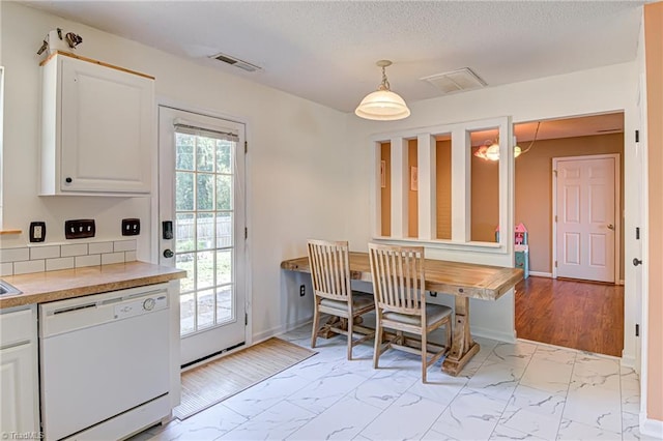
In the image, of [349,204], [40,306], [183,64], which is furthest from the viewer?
[349,204]

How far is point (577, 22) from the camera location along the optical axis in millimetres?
2305

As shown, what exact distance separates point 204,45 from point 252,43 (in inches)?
13.2

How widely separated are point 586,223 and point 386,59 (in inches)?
200

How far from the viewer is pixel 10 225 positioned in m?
2.09

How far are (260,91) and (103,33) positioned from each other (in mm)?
1327

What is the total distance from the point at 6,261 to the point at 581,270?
716 centimetres

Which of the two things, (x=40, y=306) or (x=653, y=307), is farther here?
(x=653, y=307)

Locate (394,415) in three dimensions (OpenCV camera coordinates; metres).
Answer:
(0.38, 1.18, 2.28)

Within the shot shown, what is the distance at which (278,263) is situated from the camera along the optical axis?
3.71 meters

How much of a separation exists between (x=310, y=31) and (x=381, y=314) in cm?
207

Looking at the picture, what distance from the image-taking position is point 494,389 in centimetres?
259

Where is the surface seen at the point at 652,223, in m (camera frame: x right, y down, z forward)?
(1.75, 0.01, 2.07)

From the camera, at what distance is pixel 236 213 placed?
328cm

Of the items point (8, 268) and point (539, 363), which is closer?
point (8, 268)

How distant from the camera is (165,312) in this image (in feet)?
7.02

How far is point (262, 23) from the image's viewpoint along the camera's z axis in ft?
7.54

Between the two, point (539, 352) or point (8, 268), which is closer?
point (8, 268)

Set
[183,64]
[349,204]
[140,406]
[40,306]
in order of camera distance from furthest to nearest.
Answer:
[349,204] → [183,64] → [140,406] → [40,306]

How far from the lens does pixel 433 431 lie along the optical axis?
6.95 feet

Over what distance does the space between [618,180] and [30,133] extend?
7.16 meters

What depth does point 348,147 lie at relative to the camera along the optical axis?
4617 millimetres

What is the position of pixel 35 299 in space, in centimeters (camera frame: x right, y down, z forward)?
(-128, 34, 165)
